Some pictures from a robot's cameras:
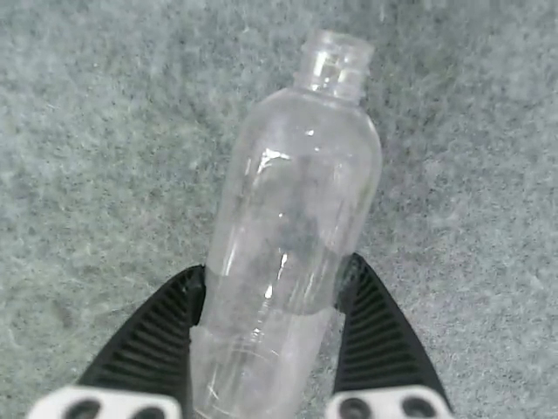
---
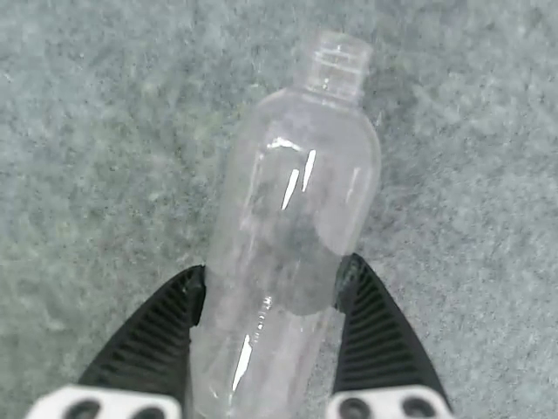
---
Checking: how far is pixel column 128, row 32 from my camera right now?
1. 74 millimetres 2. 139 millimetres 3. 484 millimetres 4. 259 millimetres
2
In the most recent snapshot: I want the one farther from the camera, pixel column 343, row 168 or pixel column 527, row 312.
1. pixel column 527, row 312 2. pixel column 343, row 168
1
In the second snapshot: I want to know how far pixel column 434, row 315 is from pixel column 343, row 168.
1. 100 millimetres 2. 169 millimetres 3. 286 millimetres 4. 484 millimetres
1
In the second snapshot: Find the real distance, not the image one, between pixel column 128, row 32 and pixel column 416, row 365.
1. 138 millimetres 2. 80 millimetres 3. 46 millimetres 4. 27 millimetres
1
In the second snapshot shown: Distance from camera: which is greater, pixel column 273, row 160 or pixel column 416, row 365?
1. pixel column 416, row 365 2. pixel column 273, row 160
2
